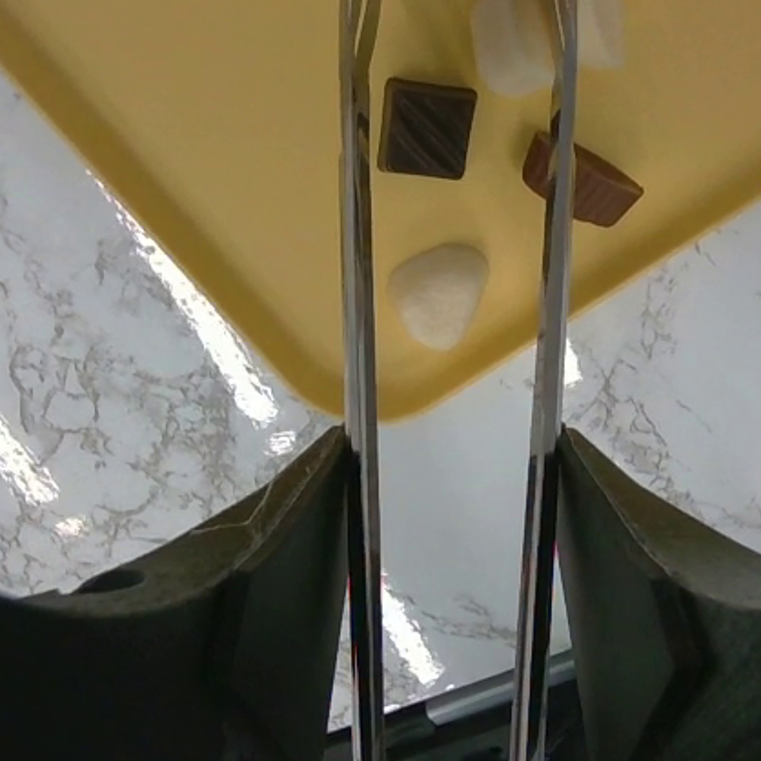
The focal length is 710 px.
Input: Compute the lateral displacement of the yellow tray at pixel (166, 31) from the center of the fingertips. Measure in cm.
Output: left 7.9 centimetres
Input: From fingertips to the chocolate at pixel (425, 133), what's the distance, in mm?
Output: 96 millimetres
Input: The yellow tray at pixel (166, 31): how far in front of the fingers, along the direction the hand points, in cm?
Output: 11.3 centimetres
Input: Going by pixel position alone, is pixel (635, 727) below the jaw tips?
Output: yes
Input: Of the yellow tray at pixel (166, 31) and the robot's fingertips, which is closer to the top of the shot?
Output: the yellow tray at pixel (166, 31)
